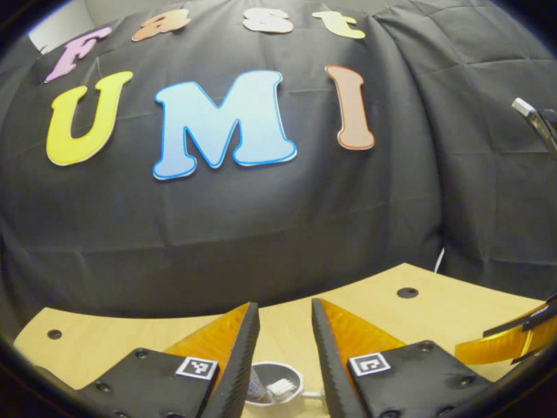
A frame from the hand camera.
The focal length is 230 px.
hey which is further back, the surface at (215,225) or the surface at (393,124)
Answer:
The surface at (393,124)
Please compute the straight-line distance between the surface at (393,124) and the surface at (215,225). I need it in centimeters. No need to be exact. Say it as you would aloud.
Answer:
Seventy-three centimetres
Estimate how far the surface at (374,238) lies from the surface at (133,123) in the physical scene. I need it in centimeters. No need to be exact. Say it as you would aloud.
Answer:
Eighty-four centimetres
